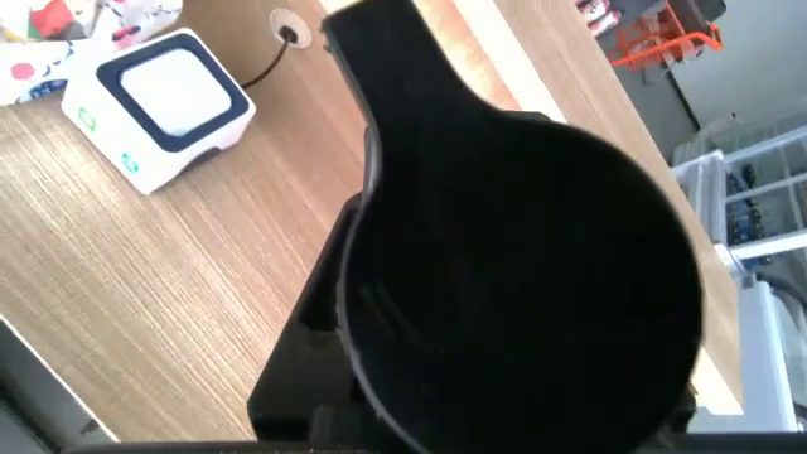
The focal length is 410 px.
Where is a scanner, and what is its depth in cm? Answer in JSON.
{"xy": [164, 101], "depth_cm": 32.5}
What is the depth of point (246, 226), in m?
0.394
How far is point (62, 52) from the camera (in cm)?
29.7
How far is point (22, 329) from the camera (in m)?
0.280
